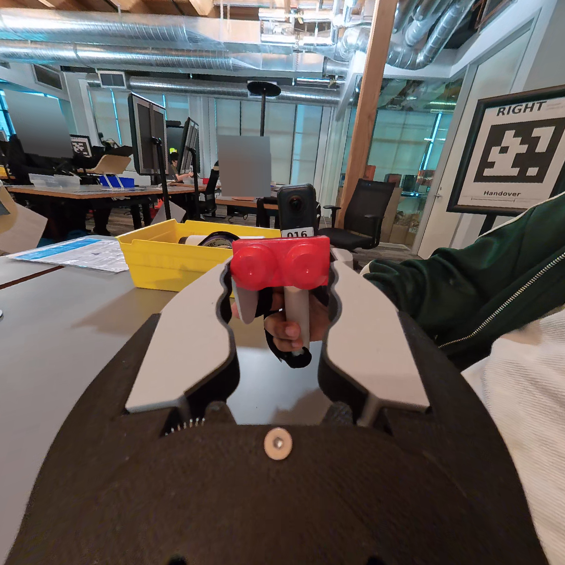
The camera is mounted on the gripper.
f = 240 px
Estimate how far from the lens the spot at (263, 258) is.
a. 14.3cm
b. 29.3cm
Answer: a.
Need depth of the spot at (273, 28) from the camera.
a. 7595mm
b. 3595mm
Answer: b.
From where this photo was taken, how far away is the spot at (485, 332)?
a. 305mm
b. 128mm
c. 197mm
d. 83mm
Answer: a.
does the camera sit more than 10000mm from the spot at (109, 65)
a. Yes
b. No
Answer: b.
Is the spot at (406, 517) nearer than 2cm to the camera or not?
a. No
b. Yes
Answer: a.
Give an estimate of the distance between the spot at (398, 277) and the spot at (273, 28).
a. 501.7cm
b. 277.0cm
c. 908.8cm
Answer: a.
